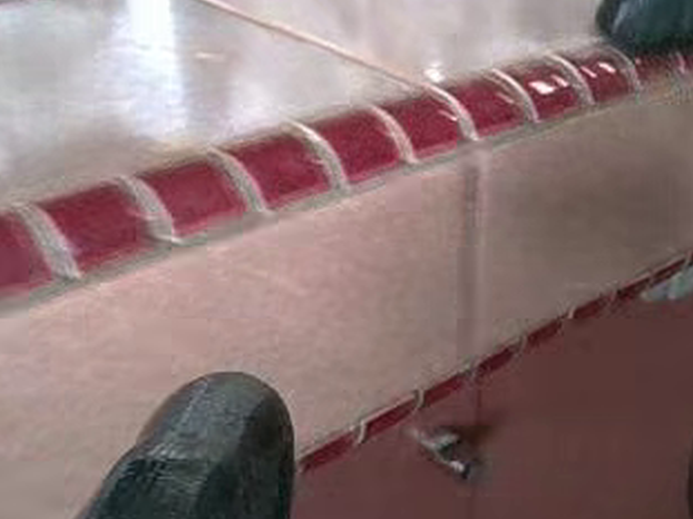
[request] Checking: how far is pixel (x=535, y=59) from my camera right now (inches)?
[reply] 9.3 inches.
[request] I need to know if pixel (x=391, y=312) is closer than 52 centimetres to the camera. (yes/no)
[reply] Yes.
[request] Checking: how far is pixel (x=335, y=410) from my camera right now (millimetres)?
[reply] 220 millimetres.
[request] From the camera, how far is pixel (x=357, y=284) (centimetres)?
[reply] 20.5 centimetres.
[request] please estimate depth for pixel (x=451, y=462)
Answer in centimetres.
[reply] 33.5 centimetres.
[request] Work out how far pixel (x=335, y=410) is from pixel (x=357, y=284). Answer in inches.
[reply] 1.4 inches.
